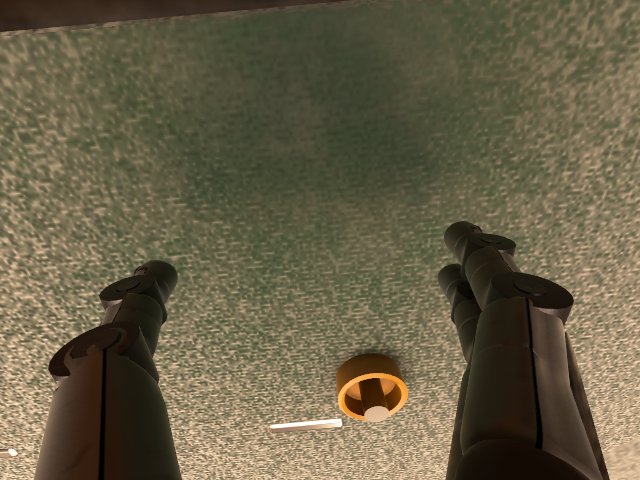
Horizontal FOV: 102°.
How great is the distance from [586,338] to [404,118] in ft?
0.925

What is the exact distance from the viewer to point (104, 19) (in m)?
0.155

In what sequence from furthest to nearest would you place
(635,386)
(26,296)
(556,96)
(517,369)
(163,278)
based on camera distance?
(635,386), (26,296), (556,96), (163,278), (517,369)

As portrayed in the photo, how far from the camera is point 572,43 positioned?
15.3cm

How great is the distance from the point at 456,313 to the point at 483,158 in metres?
0.127

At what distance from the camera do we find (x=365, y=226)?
19.5 cm

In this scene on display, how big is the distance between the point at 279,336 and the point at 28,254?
20.3 centimetres

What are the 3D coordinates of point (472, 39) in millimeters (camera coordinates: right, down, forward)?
(89, -117, 150)

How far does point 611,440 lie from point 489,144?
16.98 inches

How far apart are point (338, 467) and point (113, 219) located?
37.6 cm

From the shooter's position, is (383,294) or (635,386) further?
(635,386)

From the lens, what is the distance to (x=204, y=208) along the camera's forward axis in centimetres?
18.5

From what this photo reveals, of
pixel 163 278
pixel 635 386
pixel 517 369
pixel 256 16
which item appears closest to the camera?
pixel 517 369

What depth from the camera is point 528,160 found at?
18.0 centimetres

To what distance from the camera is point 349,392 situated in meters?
0.261

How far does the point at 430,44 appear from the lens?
0.151m

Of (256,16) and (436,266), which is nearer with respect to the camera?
(256,16)

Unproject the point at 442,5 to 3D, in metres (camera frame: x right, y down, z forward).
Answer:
(0.068, -0.131, 0.143)

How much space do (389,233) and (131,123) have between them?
18.8 cm

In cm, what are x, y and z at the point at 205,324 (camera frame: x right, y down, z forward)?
(-10.1, 7.4, 22.7)

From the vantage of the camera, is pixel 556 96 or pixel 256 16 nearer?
pixel 256 16

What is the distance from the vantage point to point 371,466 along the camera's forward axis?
0.328 m

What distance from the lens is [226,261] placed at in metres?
0.203
